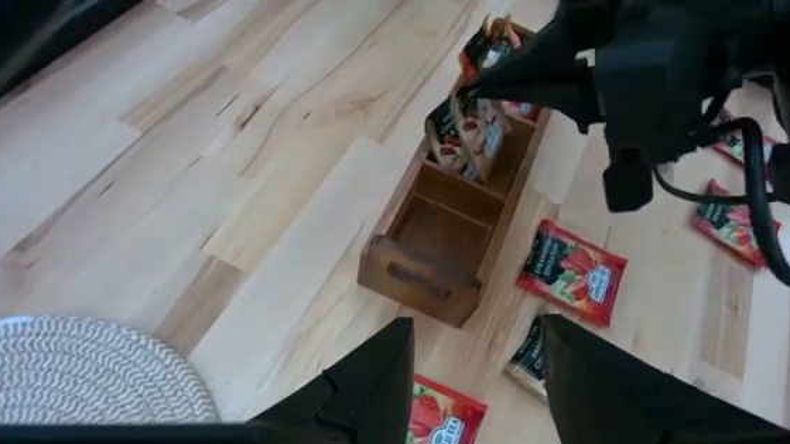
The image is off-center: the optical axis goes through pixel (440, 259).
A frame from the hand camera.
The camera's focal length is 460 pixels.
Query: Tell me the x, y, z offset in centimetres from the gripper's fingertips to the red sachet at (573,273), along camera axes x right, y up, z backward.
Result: (9.2, 0.8, -24.1)
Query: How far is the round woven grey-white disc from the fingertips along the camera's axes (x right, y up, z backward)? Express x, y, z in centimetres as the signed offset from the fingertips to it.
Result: (-21.1, -4.2, -14.3)
